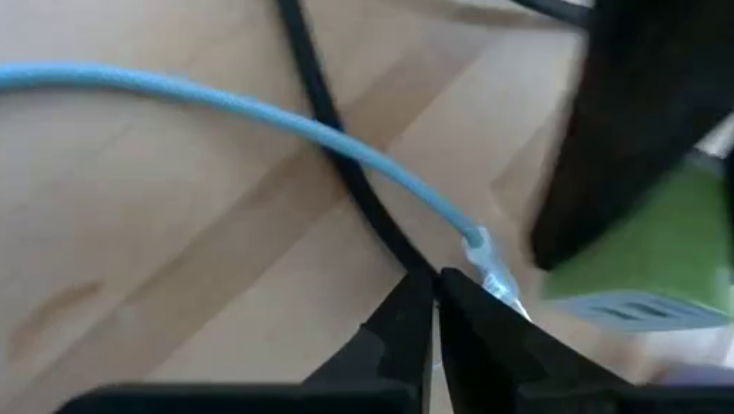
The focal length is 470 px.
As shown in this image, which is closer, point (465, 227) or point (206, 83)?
point (206, 83)

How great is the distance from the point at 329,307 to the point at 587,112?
72 mm

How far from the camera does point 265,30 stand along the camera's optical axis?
0.372 feet

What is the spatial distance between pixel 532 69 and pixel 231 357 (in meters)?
0.13

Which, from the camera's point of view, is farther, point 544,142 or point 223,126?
point 544,142

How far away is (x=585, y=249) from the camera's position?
0.10 metres

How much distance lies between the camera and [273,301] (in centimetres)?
10.8

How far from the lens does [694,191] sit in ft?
0.32

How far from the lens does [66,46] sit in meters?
0.10

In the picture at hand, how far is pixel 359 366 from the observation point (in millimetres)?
62

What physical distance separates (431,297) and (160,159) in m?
0.06

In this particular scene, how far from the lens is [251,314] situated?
0.11 metres

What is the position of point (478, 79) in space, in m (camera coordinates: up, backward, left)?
(0.039, -0.141, -0.035)

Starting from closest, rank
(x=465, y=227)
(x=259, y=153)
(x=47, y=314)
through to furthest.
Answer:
(x=47, y=314) → (x=259, y=153) → (x=465, y=227)

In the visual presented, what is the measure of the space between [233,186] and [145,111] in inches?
0.94

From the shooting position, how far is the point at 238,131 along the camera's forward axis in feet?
0.36

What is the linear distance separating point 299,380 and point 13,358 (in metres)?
0.06

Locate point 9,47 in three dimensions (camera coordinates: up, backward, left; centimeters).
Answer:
(3.0, -9.1, 6.8)

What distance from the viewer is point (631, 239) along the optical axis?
0.10m

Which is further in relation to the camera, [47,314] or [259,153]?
[259,153]

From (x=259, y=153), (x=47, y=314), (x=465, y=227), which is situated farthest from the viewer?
(x=465, y=227)

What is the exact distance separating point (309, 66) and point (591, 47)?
0.209 ft

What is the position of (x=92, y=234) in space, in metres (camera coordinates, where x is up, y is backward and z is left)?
(-0.005, -0.094, 0.054)
